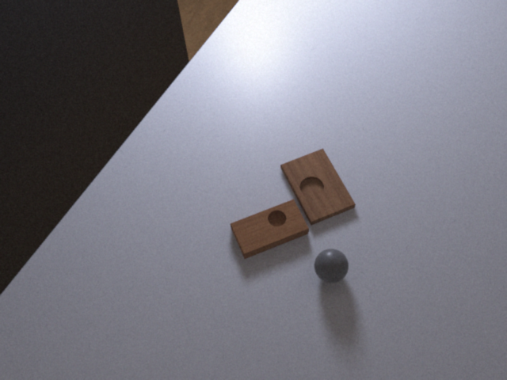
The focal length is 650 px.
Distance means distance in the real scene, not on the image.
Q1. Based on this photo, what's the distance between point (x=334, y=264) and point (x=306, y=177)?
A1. 127 mm.

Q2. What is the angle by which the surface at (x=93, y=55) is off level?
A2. 90 deg.

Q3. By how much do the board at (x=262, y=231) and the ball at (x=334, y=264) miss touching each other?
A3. 34 mm.

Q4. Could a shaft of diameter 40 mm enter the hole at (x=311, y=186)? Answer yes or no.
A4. No.

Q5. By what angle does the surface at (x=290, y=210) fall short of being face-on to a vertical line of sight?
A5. 0 deg.

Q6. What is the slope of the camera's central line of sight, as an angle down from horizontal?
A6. 60 deg.

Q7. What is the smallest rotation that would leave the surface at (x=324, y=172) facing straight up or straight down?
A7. 0 deg.

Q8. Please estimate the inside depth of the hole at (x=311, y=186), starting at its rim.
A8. 5 mm.

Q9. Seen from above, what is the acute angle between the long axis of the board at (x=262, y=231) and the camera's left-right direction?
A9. 22 deg.

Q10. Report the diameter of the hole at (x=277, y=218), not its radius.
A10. 21 mm.

